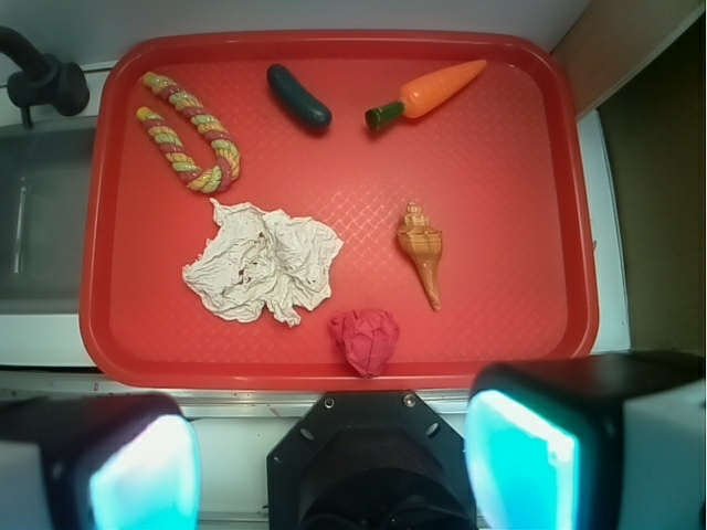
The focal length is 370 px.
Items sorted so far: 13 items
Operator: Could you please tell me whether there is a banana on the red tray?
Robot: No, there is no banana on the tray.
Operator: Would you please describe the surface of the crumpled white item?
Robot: It is covered in wrinkles and creases.
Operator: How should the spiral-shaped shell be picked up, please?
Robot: Gently, around its wider part.
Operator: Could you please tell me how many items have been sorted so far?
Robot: So far, 13 items have been sorted.
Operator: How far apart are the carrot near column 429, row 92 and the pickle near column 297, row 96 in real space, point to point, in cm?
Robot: 10.8 centimeters
